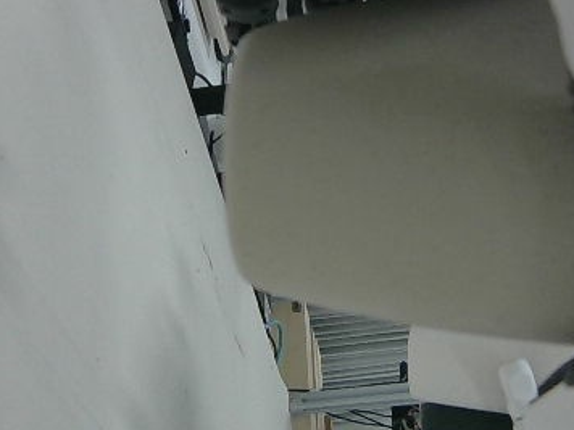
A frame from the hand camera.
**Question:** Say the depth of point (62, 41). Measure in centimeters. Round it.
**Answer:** 44 centimeters.

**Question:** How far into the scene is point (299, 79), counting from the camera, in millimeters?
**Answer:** 112 millimeters.

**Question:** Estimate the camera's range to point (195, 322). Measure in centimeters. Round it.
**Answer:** 71 centimeters.

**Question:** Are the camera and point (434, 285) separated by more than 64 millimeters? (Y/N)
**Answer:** Y.

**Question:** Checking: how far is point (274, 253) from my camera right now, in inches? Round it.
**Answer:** 5 inches.

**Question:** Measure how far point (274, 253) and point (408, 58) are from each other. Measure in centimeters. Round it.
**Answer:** 4 centimeters.

